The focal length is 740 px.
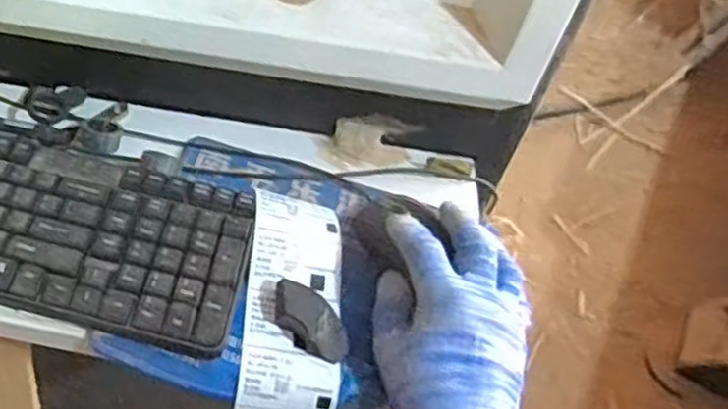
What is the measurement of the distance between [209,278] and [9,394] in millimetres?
279

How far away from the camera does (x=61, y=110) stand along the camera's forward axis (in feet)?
1.845

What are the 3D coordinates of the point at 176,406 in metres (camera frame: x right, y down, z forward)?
(-0.279, 0.297, 1.082)

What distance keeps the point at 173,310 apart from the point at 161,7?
8.30 inches

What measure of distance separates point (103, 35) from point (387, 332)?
0.283 meters

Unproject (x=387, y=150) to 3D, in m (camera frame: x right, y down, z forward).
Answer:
(0.013, -0.045, 0.619)

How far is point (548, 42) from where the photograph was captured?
513mm

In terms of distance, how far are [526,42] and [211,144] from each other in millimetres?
246

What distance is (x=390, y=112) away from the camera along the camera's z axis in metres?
0.613

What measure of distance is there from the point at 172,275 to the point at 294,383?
0.104 meters

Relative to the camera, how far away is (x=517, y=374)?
1.641ft

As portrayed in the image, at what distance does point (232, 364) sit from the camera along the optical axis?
0.484m

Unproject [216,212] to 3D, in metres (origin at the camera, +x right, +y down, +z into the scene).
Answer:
(-0.105, 0.006, 0.515)

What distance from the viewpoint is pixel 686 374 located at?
201.3 centimetres

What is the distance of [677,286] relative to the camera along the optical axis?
2.061 metres

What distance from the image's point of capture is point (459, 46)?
529 millimetres

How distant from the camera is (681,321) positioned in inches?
78.24
